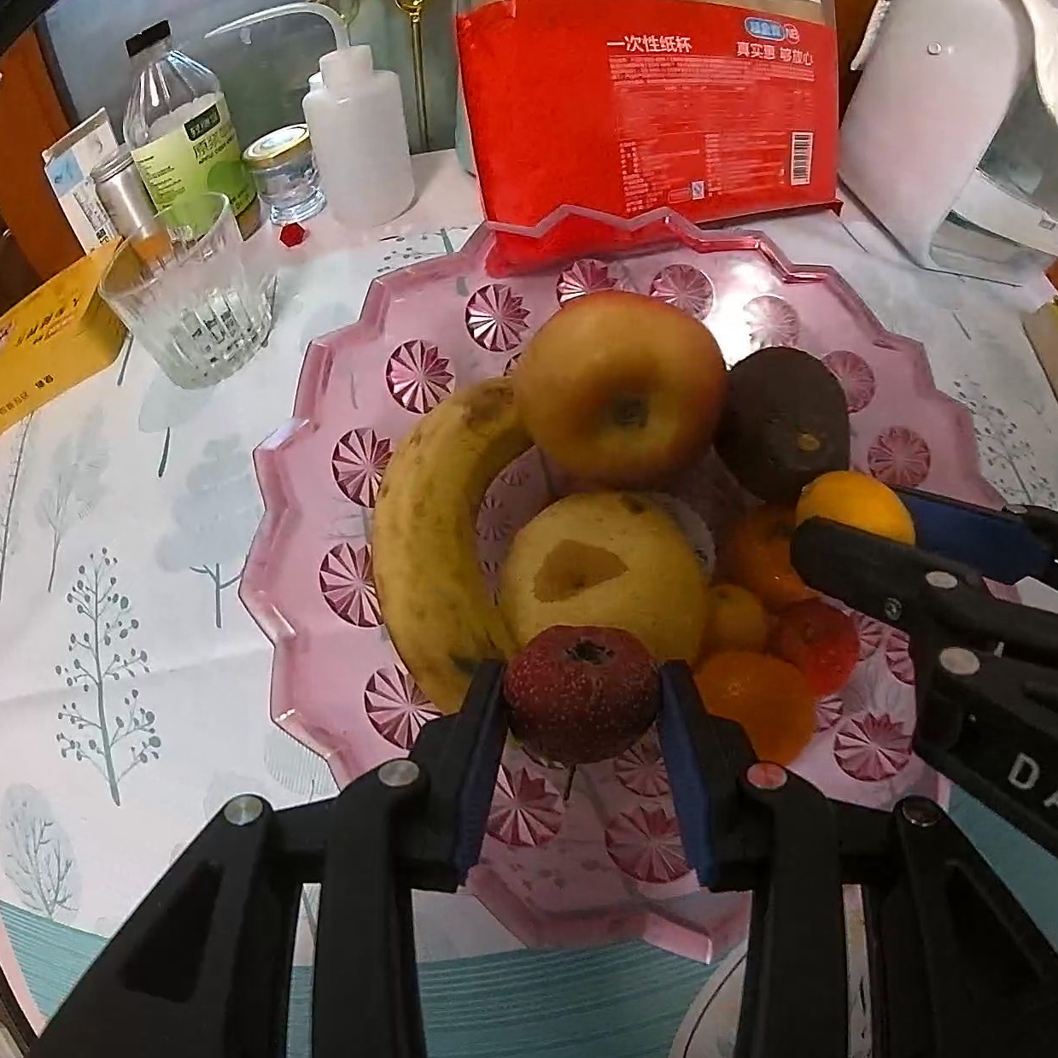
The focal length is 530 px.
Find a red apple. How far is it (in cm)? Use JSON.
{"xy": [579, 687], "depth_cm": 10.4}
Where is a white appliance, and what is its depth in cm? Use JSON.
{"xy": [959, 194], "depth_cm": 23.8}
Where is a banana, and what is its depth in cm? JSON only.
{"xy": [441, 618], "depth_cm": 14.1}
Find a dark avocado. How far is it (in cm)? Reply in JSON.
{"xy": [783, 421], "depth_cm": 15.7}
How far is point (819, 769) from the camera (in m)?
0.153
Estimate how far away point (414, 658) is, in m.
0.139
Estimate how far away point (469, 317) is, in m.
0.199
